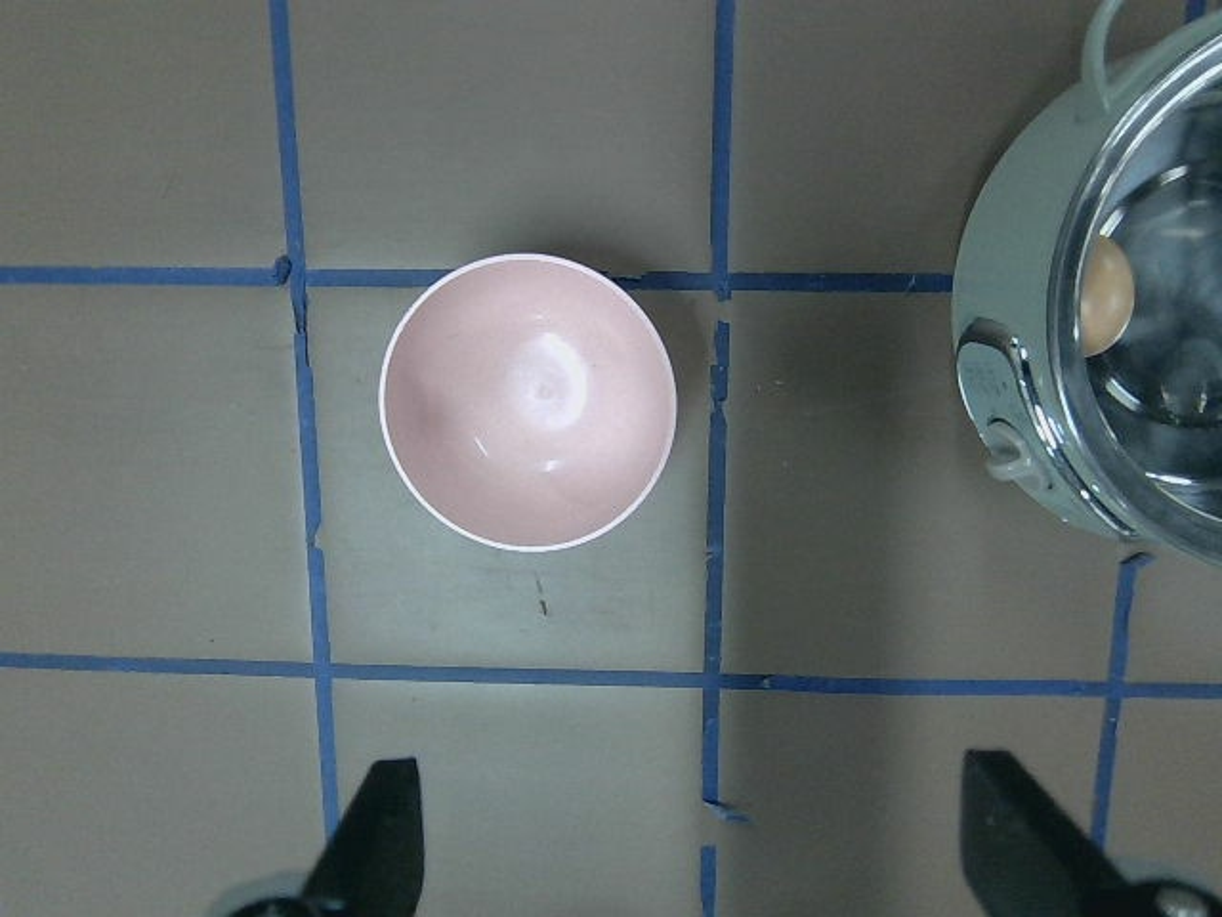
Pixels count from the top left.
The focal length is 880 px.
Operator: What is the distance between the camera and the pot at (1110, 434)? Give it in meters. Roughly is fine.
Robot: approx. 0.37 m
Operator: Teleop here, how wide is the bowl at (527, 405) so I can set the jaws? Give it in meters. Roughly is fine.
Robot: approx. 0.15 m
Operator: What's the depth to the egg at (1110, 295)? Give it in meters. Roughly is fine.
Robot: approx. 0.41 m
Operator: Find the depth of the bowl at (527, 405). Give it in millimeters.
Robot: approx. 504 mm
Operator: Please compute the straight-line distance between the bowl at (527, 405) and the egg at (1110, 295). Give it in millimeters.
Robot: approx. 300 mm
